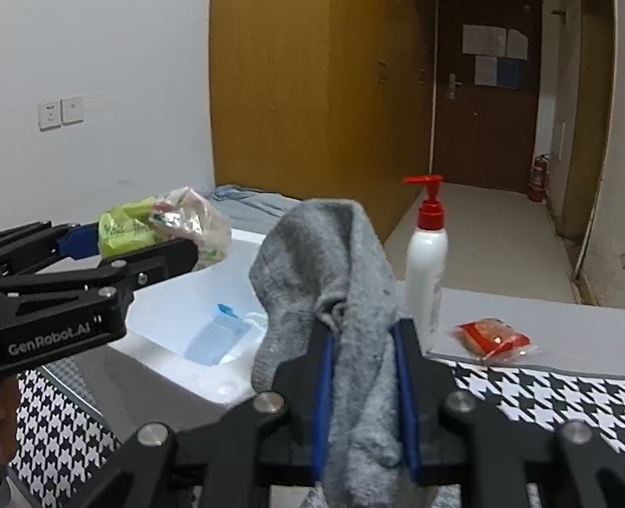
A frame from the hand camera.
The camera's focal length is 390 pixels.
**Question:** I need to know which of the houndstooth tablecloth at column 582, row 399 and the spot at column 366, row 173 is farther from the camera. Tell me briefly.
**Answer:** The spot at column 366, row 173.

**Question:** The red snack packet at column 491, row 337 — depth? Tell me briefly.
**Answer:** It's 0.396 m away.

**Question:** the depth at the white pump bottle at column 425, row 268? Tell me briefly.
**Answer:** The white pump bottle at column 425, row 268 sits about 0.365 m away.

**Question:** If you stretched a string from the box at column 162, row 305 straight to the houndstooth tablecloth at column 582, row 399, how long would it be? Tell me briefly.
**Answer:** It comes to 0.425 m.

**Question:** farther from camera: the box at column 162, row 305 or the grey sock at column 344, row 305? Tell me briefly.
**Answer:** The box sits farther back.

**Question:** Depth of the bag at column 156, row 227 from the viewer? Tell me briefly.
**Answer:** That's 0.189 m.

